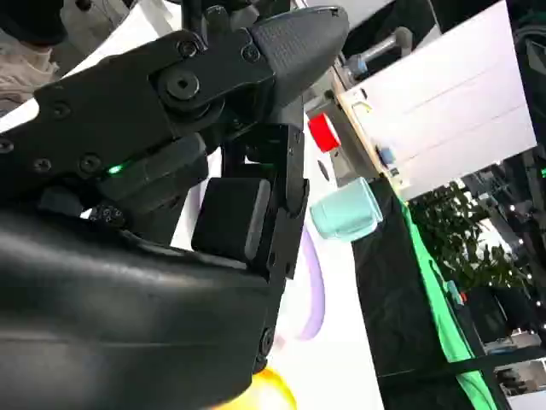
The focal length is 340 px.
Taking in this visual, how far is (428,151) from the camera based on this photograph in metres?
2.292

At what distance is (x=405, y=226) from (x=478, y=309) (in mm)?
2180

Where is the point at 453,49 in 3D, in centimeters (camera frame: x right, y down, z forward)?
(104.0, -91.2, 191.2)

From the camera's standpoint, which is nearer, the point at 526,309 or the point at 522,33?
the point at 526,309

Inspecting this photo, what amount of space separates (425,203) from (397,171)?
1.816m

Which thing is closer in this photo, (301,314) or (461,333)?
(301,314)

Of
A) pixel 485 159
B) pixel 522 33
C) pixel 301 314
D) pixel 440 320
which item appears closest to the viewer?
pixel 301 314

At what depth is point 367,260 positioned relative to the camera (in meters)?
1.017

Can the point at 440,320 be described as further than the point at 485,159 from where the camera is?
No

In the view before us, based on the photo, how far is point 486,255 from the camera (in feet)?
11.880

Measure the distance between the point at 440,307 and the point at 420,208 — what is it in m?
3.249

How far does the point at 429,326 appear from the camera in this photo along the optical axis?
80.4cm

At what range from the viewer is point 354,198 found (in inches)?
20.05

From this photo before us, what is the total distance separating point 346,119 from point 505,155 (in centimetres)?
126.2

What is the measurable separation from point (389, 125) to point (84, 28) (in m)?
1.760

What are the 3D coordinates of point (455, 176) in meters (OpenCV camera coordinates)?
(1.309, -0.226, 2.394)

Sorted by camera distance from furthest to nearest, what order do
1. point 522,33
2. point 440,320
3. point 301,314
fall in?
point 522,33
point 440,320
point 301,314

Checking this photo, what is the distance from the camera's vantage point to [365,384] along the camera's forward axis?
433 millimetres

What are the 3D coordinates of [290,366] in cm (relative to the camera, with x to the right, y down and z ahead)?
(1.5, 13.8, 28.9)

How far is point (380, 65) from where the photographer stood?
228.8cm

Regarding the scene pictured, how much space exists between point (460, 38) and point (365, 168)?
89.1cm

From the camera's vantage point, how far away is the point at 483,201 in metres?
4.513

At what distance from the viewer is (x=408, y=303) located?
869mm
